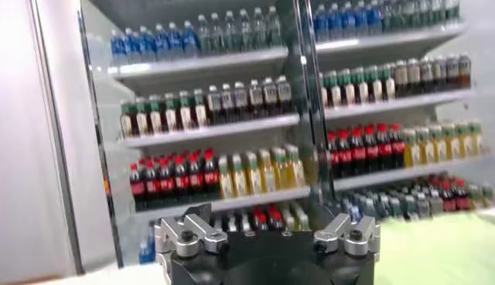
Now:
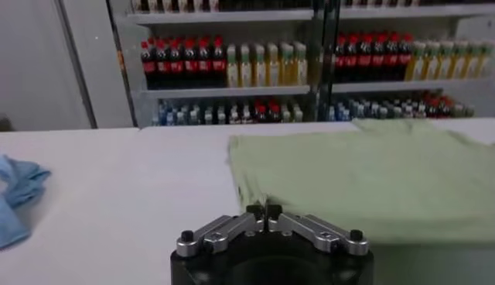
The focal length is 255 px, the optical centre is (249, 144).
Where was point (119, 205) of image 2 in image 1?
out of view
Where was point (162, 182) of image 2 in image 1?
out of view
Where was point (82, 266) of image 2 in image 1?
out of view
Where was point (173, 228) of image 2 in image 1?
out of view
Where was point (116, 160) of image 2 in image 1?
out of view
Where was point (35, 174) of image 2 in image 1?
out of view
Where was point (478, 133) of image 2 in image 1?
out of view
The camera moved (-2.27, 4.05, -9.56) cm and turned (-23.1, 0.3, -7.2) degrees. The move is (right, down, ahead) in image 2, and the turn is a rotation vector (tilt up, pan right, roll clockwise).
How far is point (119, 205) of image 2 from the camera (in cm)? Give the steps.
Same point in image 1: out of view, so can't triangulate
Depth ≈ 40.3 cm
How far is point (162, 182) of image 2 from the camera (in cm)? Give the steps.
Same point in image 1: out of view, so can't triangulate
Depth ≈ 45.9 cm
